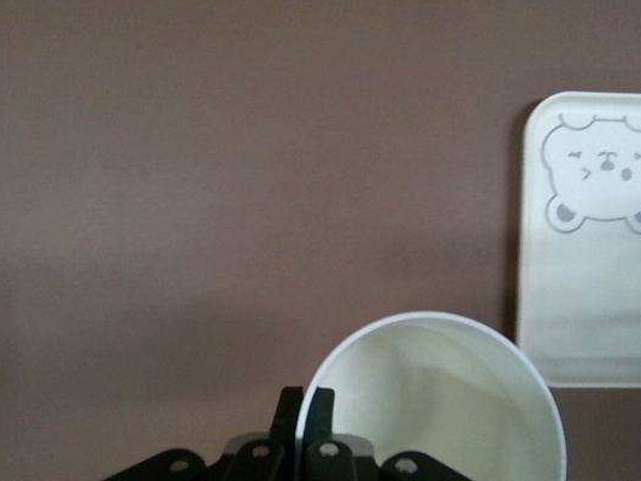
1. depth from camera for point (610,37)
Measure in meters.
The camera is 0.350 m from point (610,37).
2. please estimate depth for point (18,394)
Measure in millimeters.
Maybe 359 mm.
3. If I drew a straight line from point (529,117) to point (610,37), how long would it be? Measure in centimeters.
I get 9.1 cm.
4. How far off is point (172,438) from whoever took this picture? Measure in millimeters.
I'd say 358 mm.
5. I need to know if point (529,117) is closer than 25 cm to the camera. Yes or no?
no
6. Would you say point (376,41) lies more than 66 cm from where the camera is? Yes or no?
no
